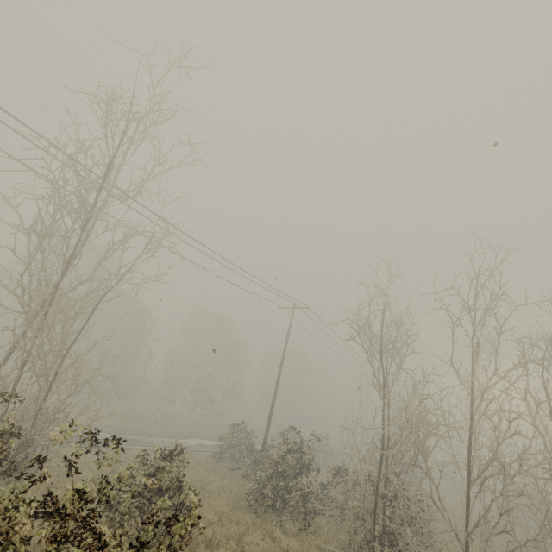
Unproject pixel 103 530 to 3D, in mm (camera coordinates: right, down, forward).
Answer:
(-2215, 3270, 3553)

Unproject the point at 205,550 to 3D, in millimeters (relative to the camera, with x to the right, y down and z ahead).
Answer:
(-2232, 8725, 8766)

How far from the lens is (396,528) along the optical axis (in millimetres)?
9820

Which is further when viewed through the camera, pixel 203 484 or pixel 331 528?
pixel 203 484

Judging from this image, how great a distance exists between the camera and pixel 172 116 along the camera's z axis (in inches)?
513

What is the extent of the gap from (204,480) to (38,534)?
14.8 metres

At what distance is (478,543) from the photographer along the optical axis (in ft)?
51.2

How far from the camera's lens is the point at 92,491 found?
4234 mm

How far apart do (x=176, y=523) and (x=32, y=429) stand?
9.15 meters

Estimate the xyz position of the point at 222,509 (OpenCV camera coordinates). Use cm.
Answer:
(-234, 1031, 1220)

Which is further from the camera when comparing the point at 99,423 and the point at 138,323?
the point at 138,323

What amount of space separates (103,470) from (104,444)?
12351mm

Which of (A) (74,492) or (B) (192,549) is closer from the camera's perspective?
(A) (74,492)

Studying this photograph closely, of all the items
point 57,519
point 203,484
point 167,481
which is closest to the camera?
point 57,519

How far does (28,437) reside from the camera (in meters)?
9.52

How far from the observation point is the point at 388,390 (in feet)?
38.9

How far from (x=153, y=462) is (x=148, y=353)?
2997cm

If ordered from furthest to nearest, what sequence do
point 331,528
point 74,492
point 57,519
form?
point 331,528 → point 74,492 → point 57,519

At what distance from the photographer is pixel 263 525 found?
36.3ft
